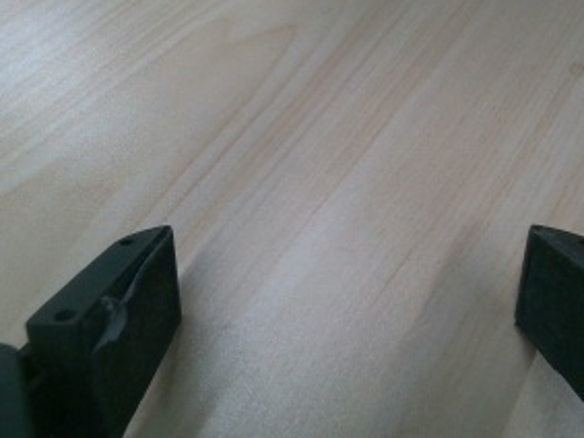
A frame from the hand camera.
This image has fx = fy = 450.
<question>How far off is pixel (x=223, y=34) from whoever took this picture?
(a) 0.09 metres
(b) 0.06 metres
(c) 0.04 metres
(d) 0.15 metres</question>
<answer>(d) 0.15 metres</answer>
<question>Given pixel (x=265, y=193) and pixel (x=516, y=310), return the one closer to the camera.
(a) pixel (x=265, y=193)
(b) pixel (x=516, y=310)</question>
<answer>(b) pixel (x=516, y=310)</answer>
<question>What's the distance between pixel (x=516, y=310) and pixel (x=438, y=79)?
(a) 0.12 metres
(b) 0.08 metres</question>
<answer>(b) 0.08 metres</answer>
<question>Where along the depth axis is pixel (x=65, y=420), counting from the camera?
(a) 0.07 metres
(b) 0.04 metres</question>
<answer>(a) 0.07 metres</answer>
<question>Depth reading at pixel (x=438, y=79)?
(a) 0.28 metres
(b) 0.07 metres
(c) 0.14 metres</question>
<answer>(c) 0.14 metres</answer>
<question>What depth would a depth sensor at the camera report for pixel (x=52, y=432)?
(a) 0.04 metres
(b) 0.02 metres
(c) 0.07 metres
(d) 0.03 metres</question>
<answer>(c) 0.07 metres</answer>
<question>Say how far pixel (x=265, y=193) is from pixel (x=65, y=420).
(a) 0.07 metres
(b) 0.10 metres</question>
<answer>(a) 0.07 metres</answer>
